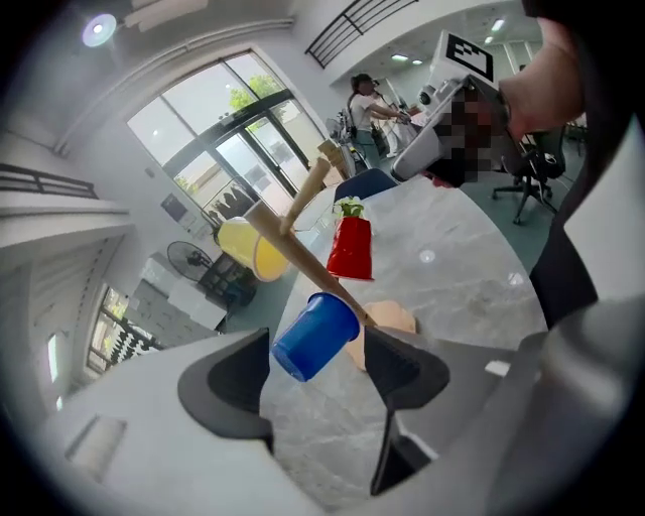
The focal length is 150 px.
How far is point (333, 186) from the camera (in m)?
3.683
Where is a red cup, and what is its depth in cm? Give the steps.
Position in the image: (350, 257)
Edges: (332, 248), (370, 248)
Apparent size = 370 − 332 = 38 px
Real size ≈ 4.7 cm
Distance from the camera = focal length × real size ÷ apparent size = 150 × 4.7 ÷ 38 = 18.6 cm
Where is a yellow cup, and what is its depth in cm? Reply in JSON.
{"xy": [238, 239], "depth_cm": 14.7}
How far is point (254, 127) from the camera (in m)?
2.685
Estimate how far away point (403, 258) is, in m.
0.384
